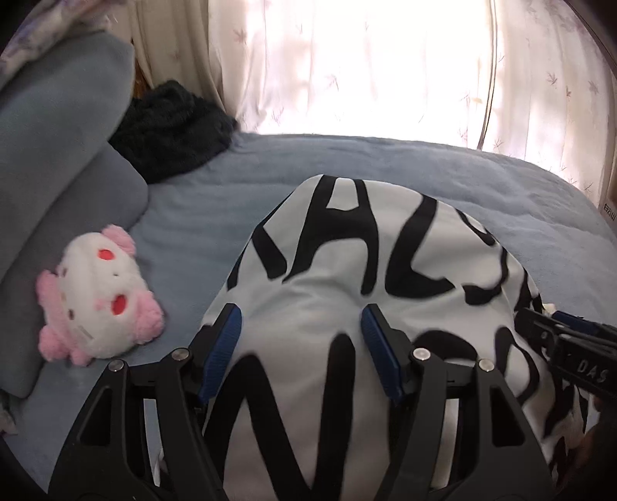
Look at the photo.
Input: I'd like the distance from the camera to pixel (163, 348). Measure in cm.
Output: 24
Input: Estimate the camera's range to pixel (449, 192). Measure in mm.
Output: 445
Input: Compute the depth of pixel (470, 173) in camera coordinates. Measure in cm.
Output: 51
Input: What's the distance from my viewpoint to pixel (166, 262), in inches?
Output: 14
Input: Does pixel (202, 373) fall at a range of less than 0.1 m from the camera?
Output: yes
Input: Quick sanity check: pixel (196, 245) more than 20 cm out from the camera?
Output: yes
